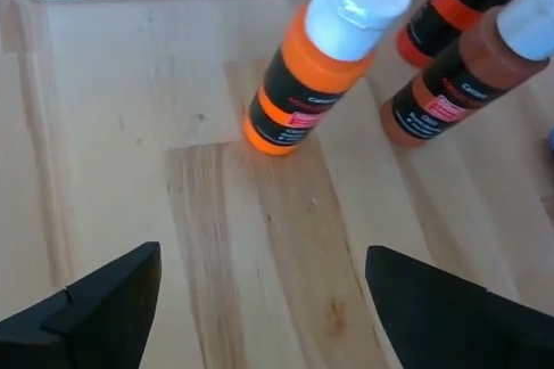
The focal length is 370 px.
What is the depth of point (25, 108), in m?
0.18
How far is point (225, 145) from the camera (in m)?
0.19
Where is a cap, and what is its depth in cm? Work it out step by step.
Pixel: (354, 13)
Opposite edges: (305, 23), (391, 23)
Size in pixels = 391 - 305 = 86 px
Actual size ~ 2.7 cm
Distance from the camera = focal length * actual size / size in pixels = 370 * 2.7 / 86 = 11.6 cm
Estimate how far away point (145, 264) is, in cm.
9.1
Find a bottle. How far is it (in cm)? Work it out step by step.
Pixel: (323, 58)
Opposite edges: (284, 37), (354, 81)
Size in pixels = sqrt((354 - 284)**2 + (81 - 37)**2) = 83 px
Actual size ~ 3.0 cm
Distance from the camera = focal length * actual size / size in pixels = 370 * 3.0 / 83 = 13.4 cm
